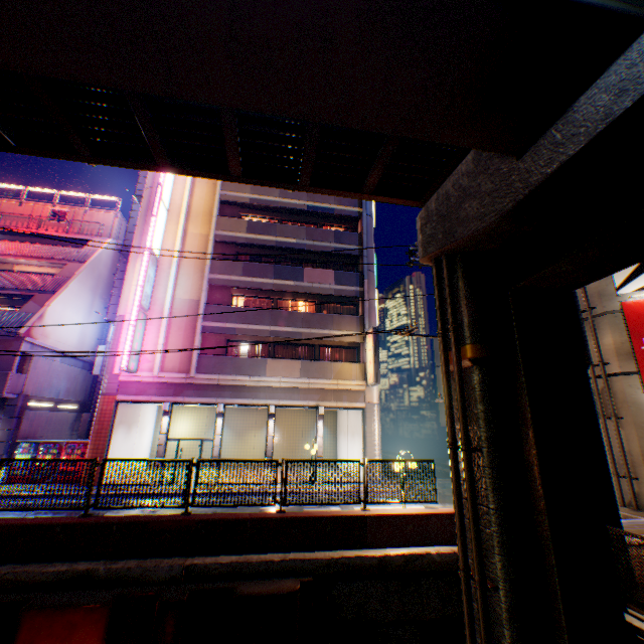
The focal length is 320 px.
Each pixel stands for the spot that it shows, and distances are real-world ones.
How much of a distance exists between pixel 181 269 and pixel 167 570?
1677 cm

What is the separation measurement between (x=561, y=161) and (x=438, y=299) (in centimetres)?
433

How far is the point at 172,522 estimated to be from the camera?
7590 millimetres

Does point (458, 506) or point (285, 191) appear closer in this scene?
point (458, 506)

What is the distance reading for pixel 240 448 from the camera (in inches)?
971

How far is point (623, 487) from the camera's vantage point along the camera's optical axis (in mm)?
14570

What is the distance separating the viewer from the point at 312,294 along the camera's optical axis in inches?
888

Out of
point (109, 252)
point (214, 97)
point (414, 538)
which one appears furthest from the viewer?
point (109, 252)

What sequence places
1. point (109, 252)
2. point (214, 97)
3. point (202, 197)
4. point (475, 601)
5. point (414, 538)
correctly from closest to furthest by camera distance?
1. point (214, 97)
2. point (475, 601)
3. point (414, 538)
4. point (202, 197)
5. point (109, 252)

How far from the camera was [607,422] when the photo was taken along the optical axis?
50.7 feet

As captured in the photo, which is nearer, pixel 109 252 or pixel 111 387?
pixel 111 387

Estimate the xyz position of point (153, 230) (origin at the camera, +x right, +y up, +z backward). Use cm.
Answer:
(-990, 535, -1891)

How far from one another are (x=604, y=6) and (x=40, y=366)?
24888 mm

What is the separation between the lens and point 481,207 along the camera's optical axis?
6.64 m

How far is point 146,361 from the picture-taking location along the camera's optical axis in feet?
60.1

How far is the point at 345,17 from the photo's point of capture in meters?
3.82

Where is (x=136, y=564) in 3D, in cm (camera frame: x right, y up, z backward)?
(-404, -526, -700)

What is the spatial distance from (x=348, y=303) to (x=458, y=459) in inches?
623

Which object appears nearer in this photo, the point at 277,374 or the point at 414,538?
the point at 414,538

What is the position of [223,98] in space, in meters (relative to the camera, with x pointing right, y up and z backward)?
(-1.46, 3.34, -4.80)

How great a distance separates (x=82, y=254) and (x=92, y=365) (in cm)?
815

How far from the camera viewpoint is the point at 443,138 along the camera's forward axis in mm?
5395

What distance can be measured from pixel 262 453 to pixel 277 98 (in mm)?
24445
